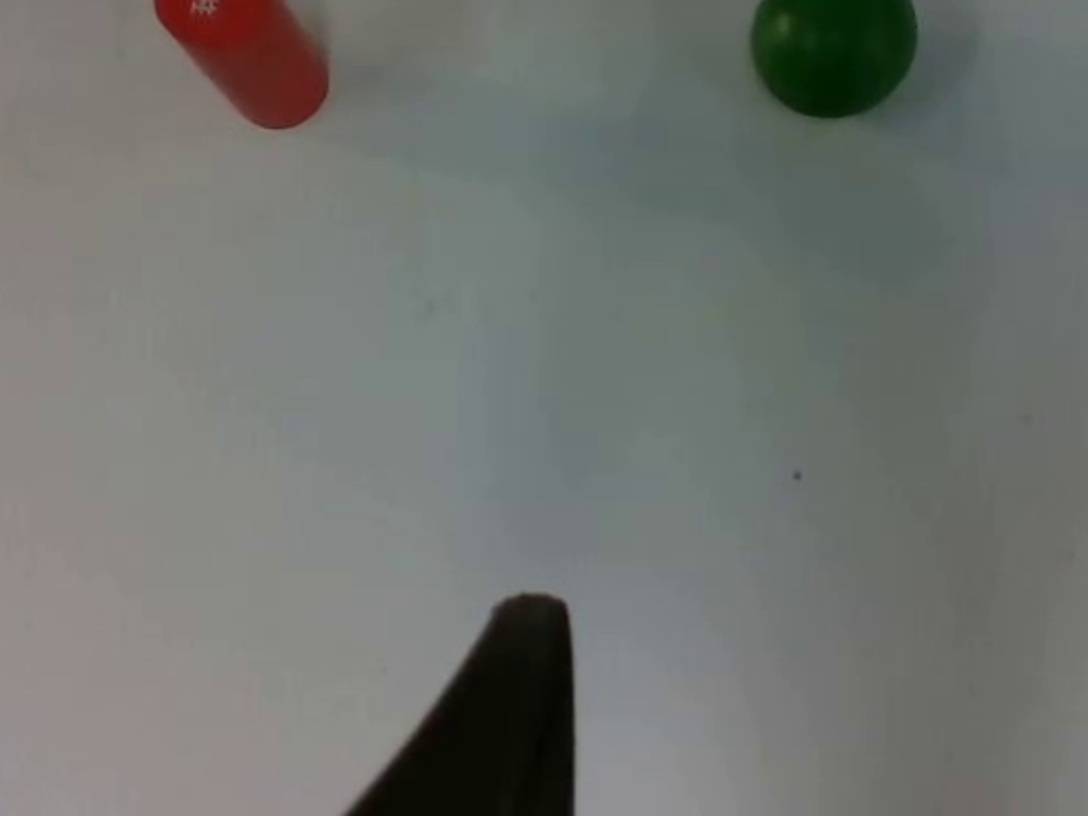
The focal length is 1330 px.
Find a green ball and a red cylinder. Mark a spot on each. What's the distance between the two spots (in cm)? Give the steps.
Green ball: at (832, 33), depth ≈ 35.0 cm
Red cylinder: at (239, 33), depth ≈ 33.3 cm
Gap in the image plane ≈ 15.0 cm
Depth gap = 35.0 - 33.3 = 1.7 cm
Straight-line distance = √(gap in the image plane² + depth gap²) = √(15.0² + 1.7²) = 15.1 cm
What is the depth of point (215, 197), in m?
0.39
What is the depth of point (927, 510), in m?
0.36
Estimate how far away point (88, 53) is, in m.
0.40
